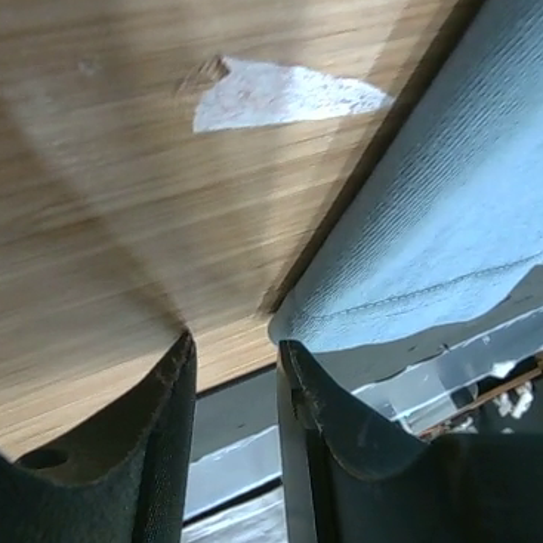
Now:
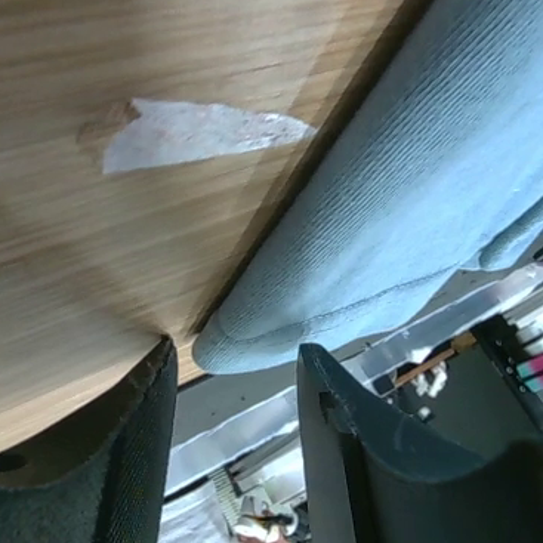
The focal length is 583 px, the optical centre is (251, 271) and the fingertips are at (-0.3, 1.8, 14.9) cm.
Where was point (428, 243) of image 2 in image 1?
[508, 228]
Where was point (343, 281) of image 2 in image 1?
[419, 262]
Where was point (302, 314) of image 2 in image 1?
[377, 294]
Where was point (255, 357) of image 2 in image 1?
[329, 337]
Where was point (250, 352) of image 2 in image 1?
[325, 331]
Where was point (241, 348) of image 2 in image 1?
[316, 325]
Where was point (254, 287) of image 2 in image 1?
[330, 260]
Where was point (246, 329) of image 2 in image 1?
[321, 304]
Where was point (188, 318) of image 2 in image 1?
[267, 294]
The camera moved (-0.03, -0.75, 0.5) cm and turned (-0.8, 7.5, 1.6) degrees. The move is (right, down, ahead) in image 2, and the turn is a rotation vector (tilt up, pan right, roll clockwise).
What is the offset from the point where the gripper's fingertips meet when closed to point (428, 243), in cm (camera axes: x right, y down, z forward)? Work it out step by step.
In image 1: (508, 228)
Lens distortion: small
Without the rotation = (508, 228) rotated by (0.8, -7.5, -1.6) degrees = (420, 216)
Shift in y = 216 - 243 = -27 px
Pixels from centre = 216 - 271 = -55 px
Depth = (focal length * move down - pixels from centre * move ahead) / shift = (583 * (-0.75) - (-55) * 0.5) / (-27) = (-437.25 - (-27.5)) / (-27) = -409.75 / (-27) = 15.2 cm
Right of the camera = (x - centre x) * depth / focal length = (428 - 251) * 15.2 / 583 = 4.6 cm
Down from the camera = (y - centre y) * depth / focal length = (243 - 271) * 15.2 / 583 = -0.7 cm
From the fingertips = (right, down, depth) - fingertips = (4.6, -0.7, 15.2) - (-0.3, 1.8, 14.9) = (4.9, -2.5, 0.3) cm
Between the fingers? no
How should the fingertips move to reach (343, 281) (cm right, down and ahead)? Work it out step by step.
In image 1: (419, 262)
Lens distortion: small
Without the rotation = (419, 262) rotated by (0.8, -7.5, -1.6) degrees = (339, 251)
Shift in y = 251 - 281 = -30 px
Pixels from centre = 251 - 271 = -20 px
Depth = (focal length * move down - pixels from centre * move ahead) / shift = (583 * (-0.75) - (-20) * 0.5) / (-30) = (-437.25 - (-10)) / (-30) = -427.25 / (-30) = 14.2 cm
Right of the camera = (x - centre x) * depth / focal length = (343 - 251) * 14.2 / 583 = 2.2 cm
Down from the camera = (y - centre y) * depth / focal length = (281 - 271) * 14.2 / 583 = 0.2 cm
From the fingertips = (right, down, depth) - fingertips = (2.2, 0.2, 14.2) - (-0.3, 1.8, 14.9) = (2.5, -1.6, -0.7) cm
Between the fingers? maybe
